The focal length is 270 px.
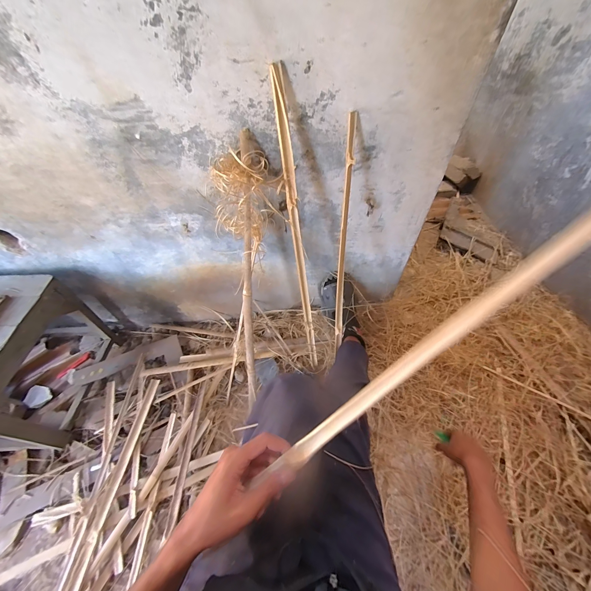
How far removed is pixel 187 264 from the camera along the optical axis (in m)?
0.905

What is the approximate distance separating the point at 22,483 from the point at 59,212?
0.841 meters

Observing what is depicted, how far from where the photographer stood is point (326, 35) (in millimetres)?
464

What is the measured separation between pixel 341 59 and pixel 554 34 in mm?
1242

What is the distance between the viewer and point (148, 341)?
113.8 centimetres

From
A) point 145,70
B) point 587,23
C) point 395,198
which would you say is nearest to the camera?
point 145,70

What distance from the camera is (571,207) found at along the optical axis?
1052 millimetres

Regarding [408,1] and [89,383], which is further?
[89,383]

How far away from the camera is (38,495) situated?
81.6 cm

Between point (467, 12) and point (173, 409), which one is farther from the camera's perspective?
point (173, 409)

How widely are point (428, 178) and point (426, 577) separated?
1.025m

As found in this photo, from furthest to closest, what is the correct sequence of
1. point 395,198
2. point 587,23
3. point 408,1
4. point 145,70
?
point 587,23 → point 395,198 → point 145,70 → point 408,1

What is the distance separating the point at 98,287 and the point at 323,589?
3.597 ft

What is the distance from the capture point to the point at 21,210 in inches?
28.32

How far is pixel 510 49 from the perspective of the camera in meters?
1.259

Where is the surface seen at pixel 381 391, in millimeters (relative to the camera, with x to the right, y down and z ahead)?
(98, 110, 304)

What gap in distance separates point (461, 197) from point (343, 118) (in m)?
1.359

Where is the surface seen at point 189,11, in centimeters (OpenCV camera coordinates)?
(-17.2, -46.1, 43.2)

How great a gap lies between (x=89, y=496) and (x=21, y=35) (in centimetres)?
109.6

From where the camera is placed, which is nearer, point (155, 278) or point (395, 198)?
point (395, 198)

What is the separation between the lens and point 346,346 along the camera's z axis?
86.3cm

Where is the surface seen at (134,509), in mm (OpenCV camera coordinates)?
(-462, 614, 765)

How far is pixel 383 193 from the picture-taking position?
2.397 feet
